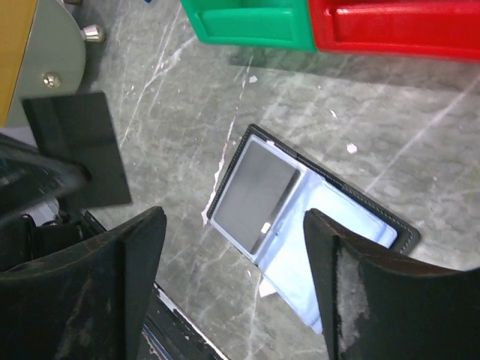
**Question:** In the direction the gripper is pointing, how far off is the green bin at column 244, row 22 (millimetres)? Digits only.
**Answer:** 148

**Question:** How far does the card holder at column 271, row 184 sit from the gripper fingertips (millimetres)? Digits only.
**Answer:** 101

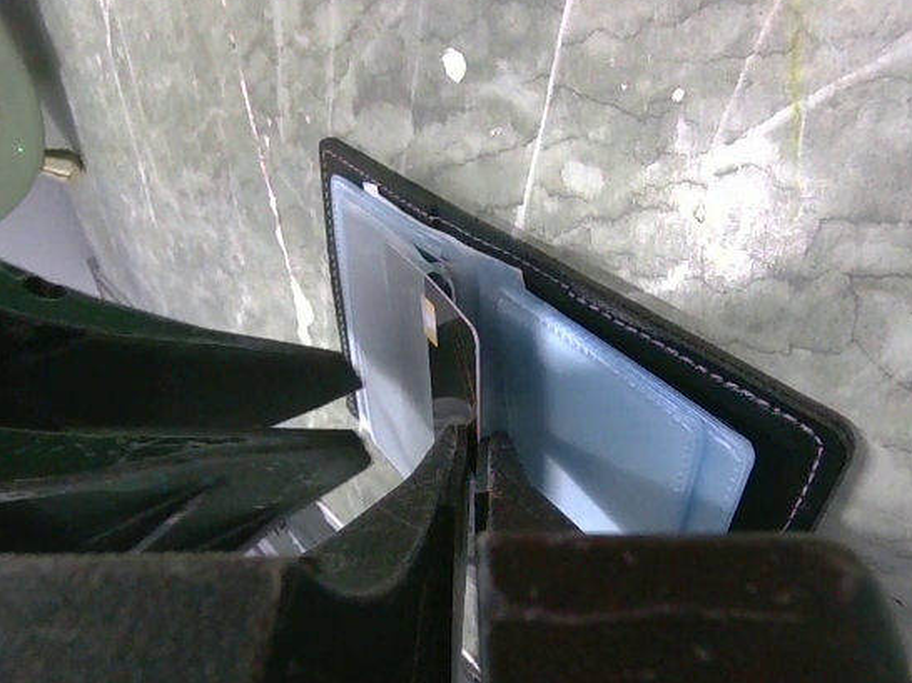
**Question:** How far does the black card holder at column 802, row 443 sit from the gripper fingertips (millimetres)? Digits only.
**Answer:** 69

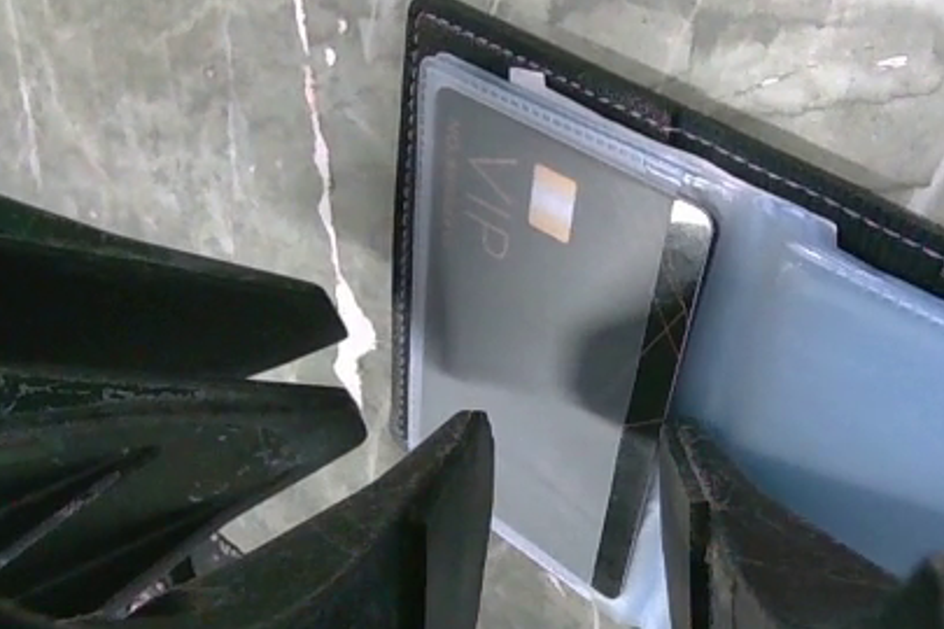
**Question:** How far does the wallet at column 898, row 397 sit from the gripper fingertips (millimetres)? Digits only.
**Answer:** 50

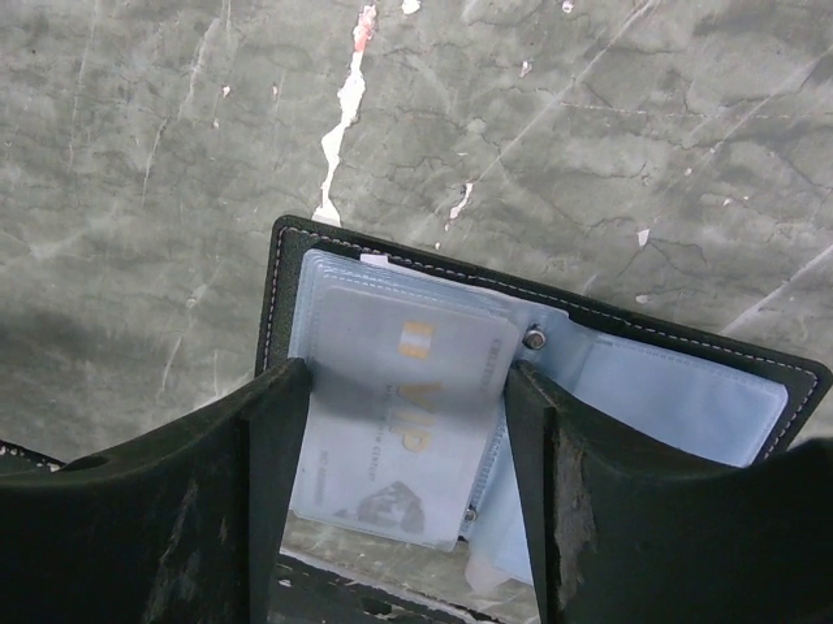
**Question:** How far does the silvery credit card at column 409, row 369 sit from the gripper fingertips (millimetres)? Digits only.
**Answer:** 3

